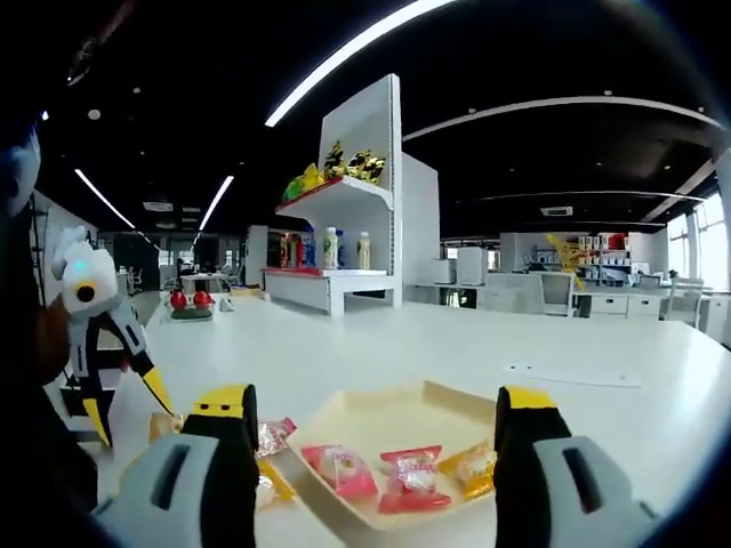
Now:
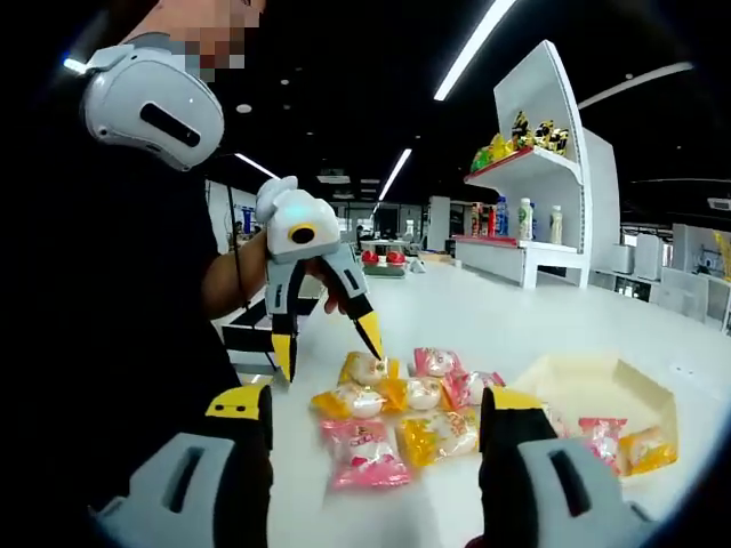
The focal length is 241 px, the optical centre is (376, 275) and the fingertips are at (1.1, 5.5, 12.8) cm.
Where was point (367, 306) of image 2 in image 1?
[148, 363]
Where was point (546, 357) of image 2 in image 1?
[340, 394]
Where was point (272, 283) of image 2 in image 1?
[73, 344]
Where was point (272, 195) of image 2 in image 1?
[63, 248]
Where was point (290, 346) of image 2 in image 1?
[99, 410]
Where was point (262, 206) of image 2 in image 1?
[56, 258]
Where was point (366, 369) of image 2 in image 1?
[167, 428]
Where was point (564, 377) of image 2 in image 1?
[363, 411]
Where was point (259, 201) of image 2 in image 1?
[56, 256]
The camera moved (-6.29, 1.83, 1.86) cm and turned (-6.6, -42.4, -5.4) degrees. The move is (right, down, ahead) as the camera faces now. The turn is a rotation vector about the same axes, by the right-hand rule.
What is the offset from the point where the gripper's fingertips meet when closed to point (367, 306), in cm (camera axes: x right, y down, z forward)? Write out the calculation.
Same point in image 1: (148, 363)
Lens distortion: too large to triangulate
Estimated depth ≈ 24.8 cm
Right of the camera = (x - centre x) · depth / focal length = (367 - 376) · 24.8 / 241 = -0.9 cm
Down from the camera = (y - centre y) · depth / focal length = (306 - 275) · 24.8 / 241 = 3.2 cm
Offset = (right, down, depth) - fingertips = (-0.9, 3.2, 24.8) - (1.1, 5.5, 12.8) = (-2.0, -2.3, 12.0) cm
If I closed now, would that point be between the fingertips? no
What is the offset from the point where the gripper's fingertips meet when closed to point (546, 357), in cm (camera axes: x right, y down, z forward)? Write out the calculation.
Same point in image 1: (340, 394)
Lens distortion: too large to triangulate
Estimated depth ≈ 20.9 cm
Right of the camera ≈ 19.0 cm
Down from the camera ≈ 9.2 cm
Offset = (right, down, depth) - fingertips = (19.0, 9.2, 20.9) - (1.1, 5.5, 12.8) = (17.9, 3.7, 8.1) cm
If I closed now, would that point be between the fingertips? no
